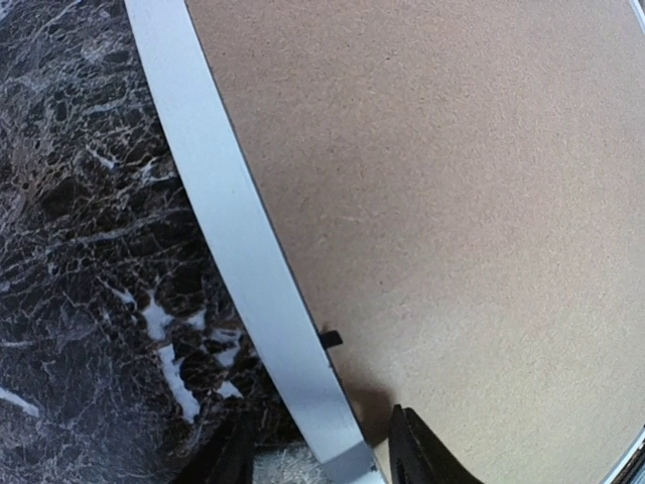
**What's the depth of the point at column 521, row 209 in this frame?**
roughly 10.5 cm

**In the actual world, the point at column 429, row 80 is how far from the point at column 153, row 116?**
roughly 8.3 cm

**Determine whether the point at column 153, row 116 is located at a distance greater than 15 cm from the camera. Return a boolean.**
false

**What depth would a depth sensor at the camera report for the point at column 371, row 186?**
roughly 9.3 cm

**Report the depth value at the point at column 429, row 80.**
roughly 9.6 cm

**How far off is the point at column 323, row 395 from whoever took this picture?**
roughly 8.9 cm

**what depth is the point at column 351, row 72 at**
roughly 9.1 cm

